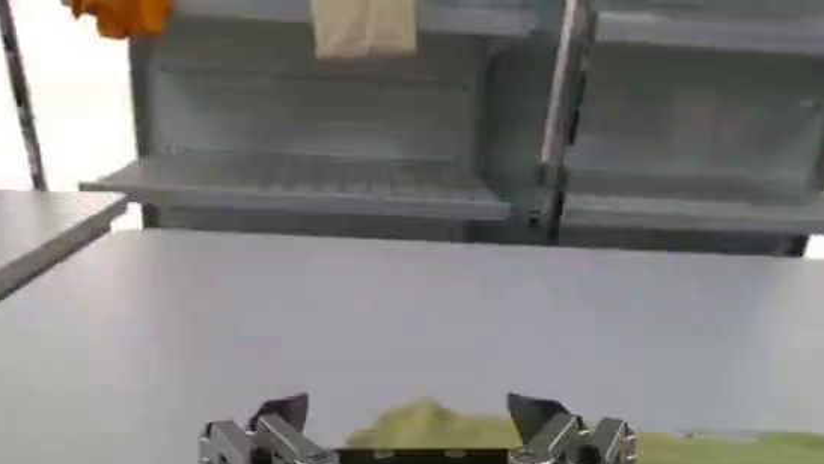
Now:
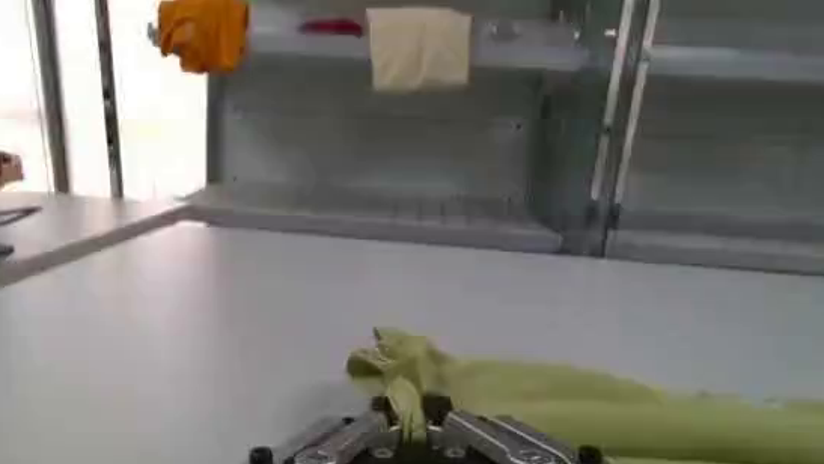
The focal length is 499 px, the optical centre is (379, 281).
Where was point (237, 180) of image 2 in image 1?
[171, 148]
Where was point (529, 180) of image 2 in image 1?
[476, 142]
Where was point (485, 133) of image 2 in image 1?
[432, 95]
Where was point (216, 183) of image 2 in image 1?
[147, 155]
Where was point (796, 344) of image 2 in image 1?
[745, 345]
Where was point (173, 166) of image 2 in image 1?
[98, 140]
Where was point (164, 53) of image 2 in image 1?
[77, 13]
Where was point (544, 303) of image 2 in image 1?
[514, 313]
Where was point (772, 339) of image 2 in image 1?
[724, 341]
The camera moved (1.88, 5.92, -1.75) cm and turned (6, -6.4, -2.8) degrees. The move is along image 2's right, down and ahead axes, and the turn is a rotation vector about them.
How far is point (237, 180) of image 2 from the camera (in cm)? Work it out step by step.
Match in image 1: (171, 148)
Lens distortion: small
Without the rotation = (171, 148) rotated by (-6, 6.4, 2.8) degrees = (243, 199)
Disparity in y = 199 - 180 = 19 px
Pixels from centre = 199 - 281 = -82 px
Depth = (focal length * move down - pixels from centre * move ahead) / disparity = (499 * 5.92 - (-82) * (-1.75)) / 19 = (2954.08 - 143.5) / 19 = 2810.58 / 19 = 147.9 cm
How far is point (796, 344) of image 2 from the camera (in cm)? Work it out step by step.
Match in image 1: (745, 345)
Lens distortion: small
Without the rotation = (745, 345) rotated by (-6, 6.4, 2.8) degrees = (843, 430)
Disparity in y = 430 - 344 = 86 px
Pixels from centre = 430 - 281 = 149 px
Depth = (focal length * move down - pixels from centre * move ahead) / disparity = (499 * 5.92 - 149 * (-1.75)) / 86 = (2954.08 - (-260.75)) / 86 = 3214.83 / 86 = 37.4 cm
